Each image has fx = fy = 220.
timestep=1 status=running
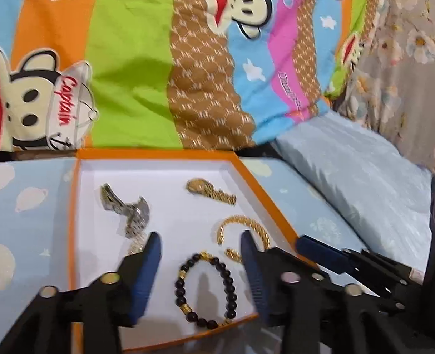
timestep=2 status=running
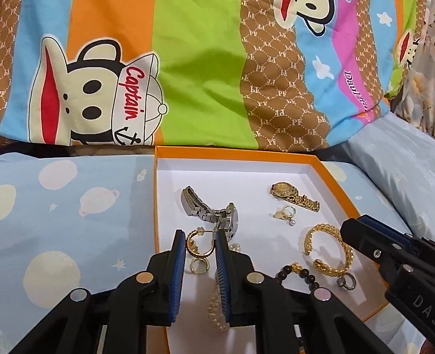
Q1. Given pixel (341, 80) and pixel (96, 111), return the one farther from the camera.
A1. pixel (341, 80)

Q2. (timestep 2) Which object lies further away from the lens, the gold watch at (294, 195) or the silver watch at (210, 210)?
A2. the gold watch

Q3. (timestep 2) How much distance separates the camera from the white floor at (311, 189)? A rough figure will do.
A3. 26 cm

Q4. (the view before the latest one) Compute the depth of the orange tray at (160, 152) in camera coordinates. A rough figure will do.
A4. 26 cm

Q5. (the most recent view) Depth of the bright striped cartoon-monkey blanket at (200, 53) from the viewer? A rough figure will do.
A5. 29 cm

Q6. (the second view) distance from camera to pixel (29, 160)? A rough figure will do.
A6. 19 cm

